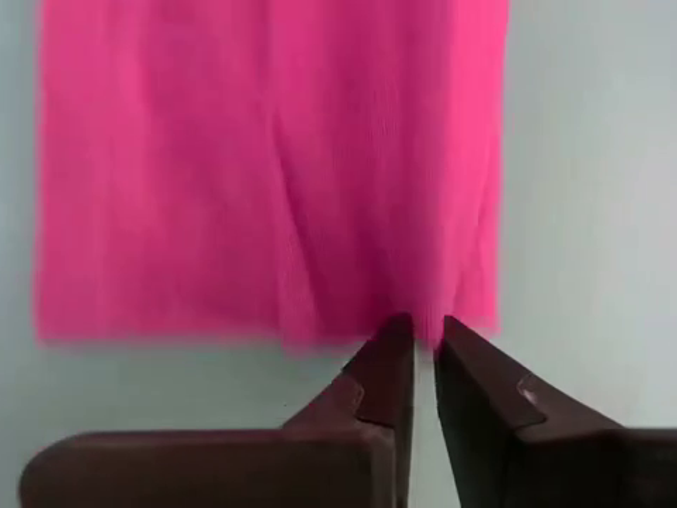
Operator: Of the point at (514, 453) and the point at (389, 359), which sits deeper in the scene? Format: JSON
Robot: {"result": "point at (389, 359)"}
Operator: Give an estimate of the distance between the point at (202, 484) and the point at (456, 397). (Unit: mm) Format: JSON
Robot: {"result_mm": 54}
Operator: Tell me the distance from the viewpoint to the point at (330, 411). (Unit: mm) Format: JSON
Robot: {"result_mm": 63}
Operator: camera distance: the point at (202, 484) less than the point at (456, 397)? Format: JSON
Robot: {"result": true}
Operator: Does the gap between the lens and the point at (487, 412) exceed 100 mm? Format: JSON
Robot: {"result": false}
